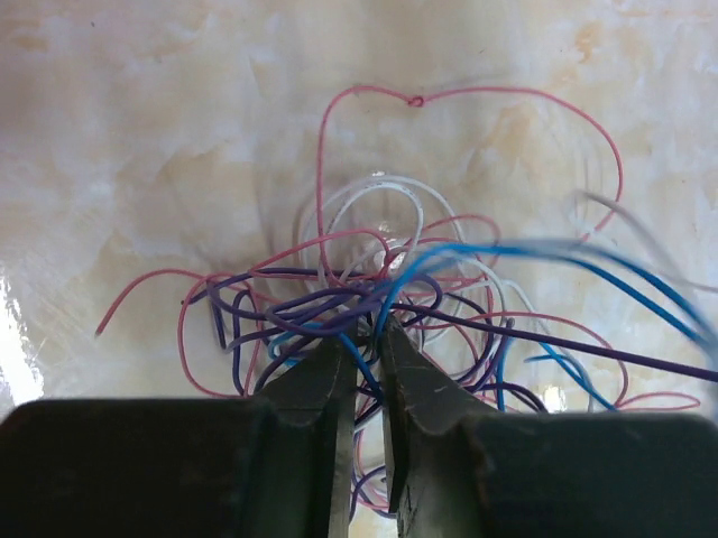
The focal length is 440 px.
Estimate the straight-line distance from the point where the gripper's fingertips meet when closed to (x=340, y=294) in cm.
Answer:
1.5

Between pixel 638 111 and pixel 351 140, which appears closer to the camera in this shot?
pixel 351 140

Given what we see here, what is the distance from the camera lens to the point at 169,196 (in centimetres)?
13.1

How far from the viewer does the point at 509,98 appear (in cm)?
16.1

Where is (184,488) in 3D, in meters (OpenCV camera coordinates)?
(-0.013, 0.015, 0.030)

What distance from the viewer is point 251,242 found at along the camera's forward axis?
0.141 m

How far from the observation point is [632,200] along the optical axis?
190mm

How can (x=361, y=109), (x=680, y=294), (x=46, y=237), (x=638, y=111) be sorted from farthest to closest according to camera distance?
(x=680, y=294) → (x=638, y=111) → (x=361, y=109) → (x=46, y=237)

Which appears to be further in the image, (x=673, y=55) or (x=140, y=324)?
(x=673, y=55)

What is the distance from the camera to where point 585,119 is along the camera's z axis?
174 millimetres

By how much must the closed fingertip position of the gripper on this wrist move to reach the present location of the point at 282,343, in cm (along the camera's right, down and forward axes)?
(-2.9, 0.6, 0.0)

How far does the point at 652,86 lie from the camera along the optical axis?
18.2cm

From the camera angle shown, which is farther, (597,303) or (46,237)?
(597,303)

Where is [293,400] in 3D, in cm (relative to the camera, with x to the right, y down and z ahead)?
(-1.3, 2.3, 7.8)

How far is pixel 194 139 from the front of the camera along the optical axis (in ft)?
0.427

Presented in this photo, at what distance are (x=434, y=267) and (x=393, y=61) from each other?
0.239 feet

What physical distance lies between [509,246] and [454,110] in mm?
57

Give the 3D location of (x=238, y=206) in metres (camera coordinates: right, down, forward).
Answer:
(-0.040, -0.020, 0.138)

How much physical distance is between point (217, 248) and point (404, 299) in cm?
6.8

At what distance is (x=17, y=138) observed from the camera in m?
0.116

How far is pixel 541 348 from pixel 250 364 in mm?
122

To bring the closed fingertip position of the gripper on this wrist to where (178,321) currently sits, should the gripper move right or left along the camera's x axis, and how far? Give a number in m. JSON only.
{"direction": "left", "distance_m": 0.060}

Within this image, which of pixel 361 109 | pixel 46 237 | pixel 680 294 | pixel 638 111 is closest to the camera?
pixel 46 237

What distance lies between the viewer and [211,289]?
14.0 cm

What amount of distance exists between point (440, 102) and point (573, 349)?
0.389 feet

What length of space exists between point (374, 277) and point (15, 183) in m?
0.109

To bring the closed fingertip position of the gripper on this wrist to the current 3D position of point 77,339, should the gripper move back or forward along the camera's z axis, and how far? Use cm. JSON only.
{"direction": "back", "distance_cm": 1.9}
